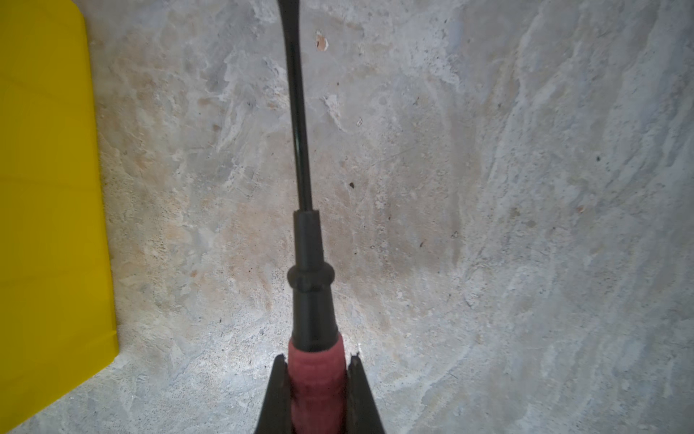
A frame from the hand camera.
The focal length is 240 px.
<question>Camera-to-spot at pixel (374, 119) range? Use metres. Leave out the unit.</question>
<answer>0.160</answer>
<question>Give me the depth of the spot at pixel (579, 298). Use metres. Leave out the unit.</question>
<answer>0.163</answer>
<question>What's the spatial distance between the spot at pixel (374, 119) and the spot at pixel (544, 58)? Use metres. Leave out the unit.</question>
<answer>0.114</answer>
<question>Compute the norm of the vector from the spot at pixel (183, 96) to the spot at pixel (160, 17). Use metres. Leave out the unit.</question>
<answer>0.048</answer>
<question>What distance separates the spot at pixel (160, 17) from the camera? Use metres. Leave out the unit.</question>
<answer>0.157</answer>
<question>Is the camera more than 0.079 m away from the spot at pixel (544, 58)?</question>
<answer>Yes.</answer>
